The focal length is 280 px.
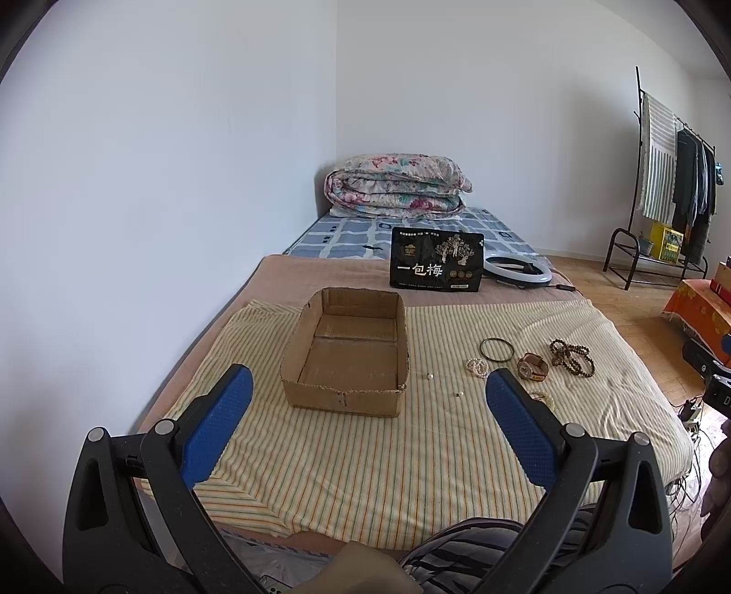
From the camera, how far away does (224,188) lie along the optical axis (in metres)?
0.580

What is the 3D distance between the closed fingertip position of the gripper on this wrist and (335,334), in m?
0.401

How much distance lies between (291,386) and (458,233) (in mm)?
521

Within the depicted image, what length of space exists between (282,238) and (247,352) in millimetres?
590

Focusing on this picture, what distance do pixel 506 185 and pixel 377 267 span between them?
1437mm

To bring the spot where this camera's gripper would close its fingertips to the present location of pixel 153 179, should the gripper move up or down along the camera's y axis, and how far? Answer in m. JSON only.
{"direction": "up", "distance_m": 0.219}

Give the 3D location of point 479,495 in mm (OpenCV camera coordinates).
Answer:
(135, 246, 248)

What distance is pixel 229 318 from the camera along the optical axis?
567 millimetres

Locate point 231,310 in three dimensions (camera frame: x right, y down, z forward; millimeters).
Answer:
(-312, 50, 597)

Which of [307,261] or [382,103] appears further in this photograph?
[382,103]

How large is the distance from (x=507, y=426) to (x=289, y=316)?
538 millimetres

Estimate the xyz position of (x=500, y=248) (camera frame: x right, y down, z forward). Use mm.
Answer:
(548, -164, 1050)

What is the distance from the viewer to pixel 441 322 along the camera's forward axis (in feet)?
1.862

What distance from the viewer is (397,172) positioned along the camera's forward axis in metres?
1.275

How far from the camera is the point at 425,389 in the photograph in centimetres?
41.0

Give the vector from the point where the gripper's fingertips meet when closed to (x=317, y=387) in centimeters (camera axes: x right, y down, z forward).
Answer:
(-6.2, 9.0, 20.5)

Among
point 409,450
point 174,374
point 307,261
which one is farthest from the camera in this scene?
point 307,261

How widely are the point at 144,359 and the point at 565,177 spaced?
239.3 centimetres

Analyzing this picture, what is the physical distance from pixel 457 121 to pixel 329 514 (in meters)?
1.962

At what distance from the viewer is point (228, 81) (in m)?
0.484

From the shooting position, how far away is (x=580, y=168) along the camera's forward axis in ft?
4.950

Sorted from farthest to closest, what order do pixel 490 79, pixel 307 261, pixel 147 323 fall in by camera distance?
pixel 490 79, pixel 307 261, pixel 147 323

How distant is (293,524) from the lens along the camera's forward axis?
0.721 ft

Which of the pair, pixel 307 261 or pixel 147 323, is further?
pixel 307 261

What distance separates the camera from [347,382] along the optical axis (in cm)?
41.7

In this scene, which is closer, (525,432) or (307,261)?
(525,432)

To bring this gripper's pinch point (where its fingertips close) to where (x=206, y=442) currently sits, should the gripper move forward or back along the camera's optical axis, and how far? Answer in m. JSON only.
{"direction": "back", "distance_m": 0.062}
